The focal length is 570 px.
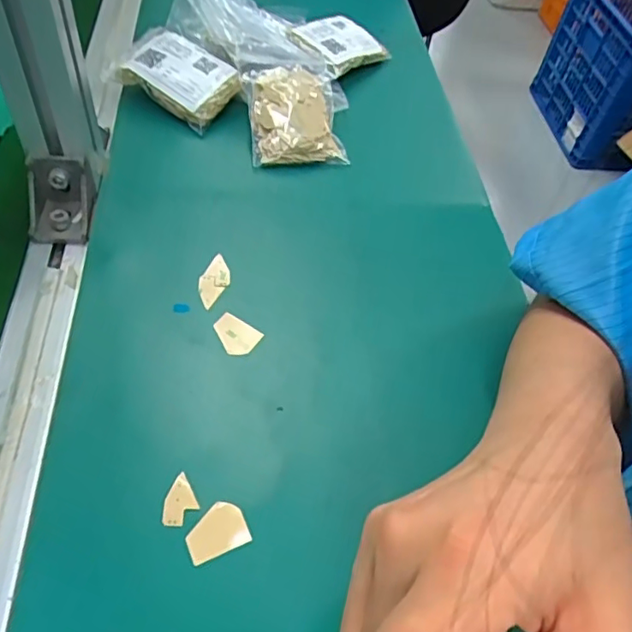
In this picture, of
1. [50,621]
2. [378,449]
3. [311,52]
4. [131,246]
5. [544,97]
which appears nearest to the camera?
[50,621]

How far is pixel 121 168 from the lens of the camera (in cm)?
42.8

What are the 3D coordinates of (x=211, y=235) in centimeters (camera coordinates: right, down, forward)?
(-7.4, -5.7, 40.1)

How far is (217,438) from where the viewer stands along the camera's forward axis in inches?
12.19

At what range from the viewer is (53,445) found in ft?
0.979

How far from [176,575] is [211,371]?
11.3 centimetres

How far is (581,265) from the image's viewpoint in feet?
0.902

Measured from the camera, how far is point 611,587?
153 millimetres

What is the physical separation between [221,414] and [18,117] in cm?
22.3

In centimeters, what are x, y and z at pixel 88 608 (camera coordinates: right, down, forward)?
(-10.2, 13.1, 25.6)

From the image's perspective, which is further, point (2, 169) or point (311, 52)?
point (311, 52)

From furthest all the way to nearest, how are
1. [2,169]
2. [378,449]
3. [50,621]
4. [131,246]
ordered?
[2,169], [131,246], [378,449], [50,621]

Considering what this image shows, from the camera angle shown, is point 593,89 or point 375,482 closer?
point 375,482

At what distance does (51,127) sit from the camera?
357mm

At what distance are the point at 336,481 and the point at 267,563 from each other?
2.32 inches

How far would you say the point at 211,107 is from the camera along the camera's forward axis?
46.3cm

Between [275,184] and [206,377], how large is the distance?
6.83 inches

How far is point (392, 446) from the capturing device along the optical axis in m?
0.335

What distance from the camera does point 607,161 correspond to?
1597 millimetres

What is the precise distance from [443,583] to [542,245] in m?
0.216

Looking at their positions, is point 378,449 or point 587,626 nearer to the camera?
point 587,626

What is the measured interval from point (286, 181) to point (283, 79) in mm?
97

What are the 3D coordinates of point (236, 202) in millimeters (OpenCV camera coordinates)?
(-59, -85, 425)
